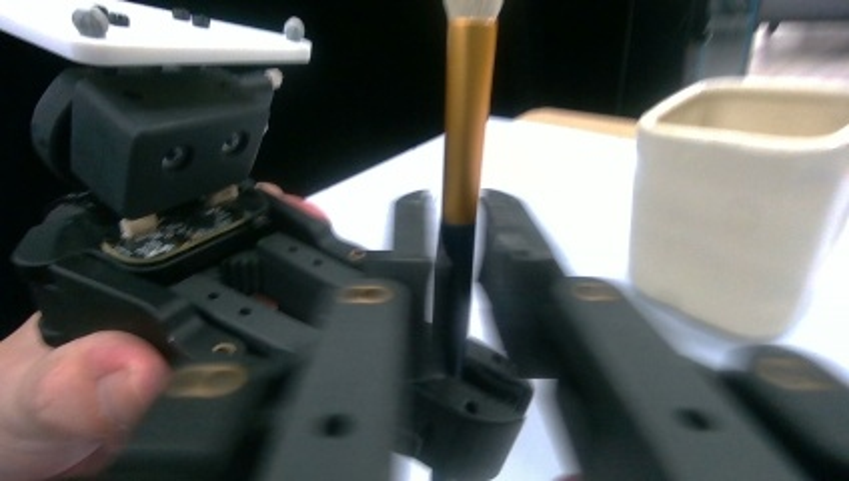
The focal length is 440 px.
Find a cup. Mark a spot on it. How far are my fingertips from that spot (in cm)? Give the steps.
Where the fingertips would meet: pixel (458, 265), depth ≈ 11.2 cm
Cup: pixel (741, 191), depth ≈ 18.2 cm
Forward = object depth − fingertip depth = 18.2 − 11.2 = 7.0 cm
Right of the fingertips ≈ 12.5 cm
Down from the fingertips ≈ -2.7 cm
Distance = √(forward² + right² + down²) = √(7.0² + 12.5² + (-2.7)²) = 14.6 cm
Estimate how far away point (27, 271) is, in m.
0.104
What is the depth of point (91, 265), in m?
0.107
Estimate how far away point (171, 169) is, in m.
0.115
